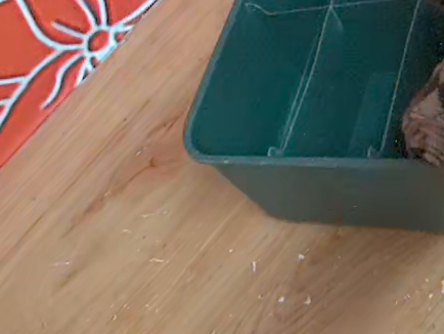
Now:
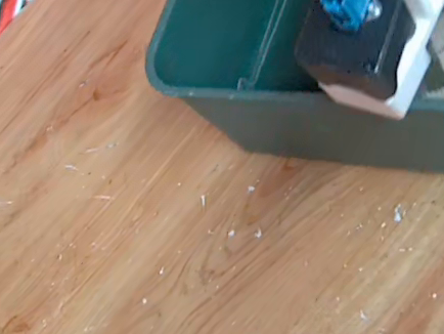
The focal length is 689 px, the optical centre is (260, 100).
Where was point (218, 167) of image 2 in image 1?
[269, 234]
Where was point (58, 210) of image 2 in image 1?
[114, 272]
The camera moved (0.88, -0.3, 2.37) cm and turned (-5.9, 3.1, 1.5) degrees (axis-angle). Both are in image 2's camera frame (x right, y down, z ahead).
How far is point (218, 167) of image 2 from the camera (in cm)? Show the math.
Same point in image 1: (269, 234)
Lens distortion: small, but non-square pixels can throw off triangulation
Depth ~ 42.6 cm
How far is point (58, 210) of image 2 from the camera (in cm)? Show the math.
Same point in image 1: (114, 272)
Lens distortion: small, but non-square pixels can throw off triangulation
Depth ~ 47.1 cm
